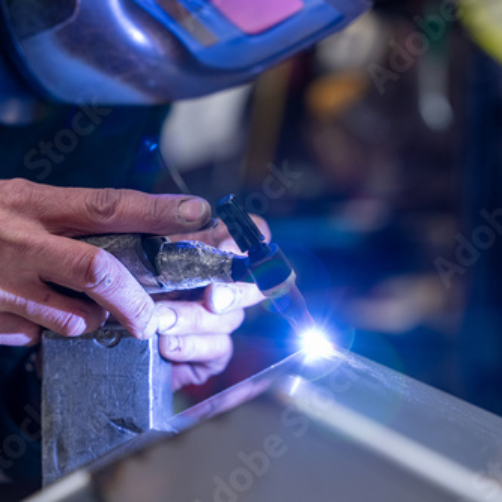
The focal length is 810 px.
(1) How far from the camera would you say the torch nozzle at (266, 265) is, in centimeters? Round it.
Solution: 39 centimeters
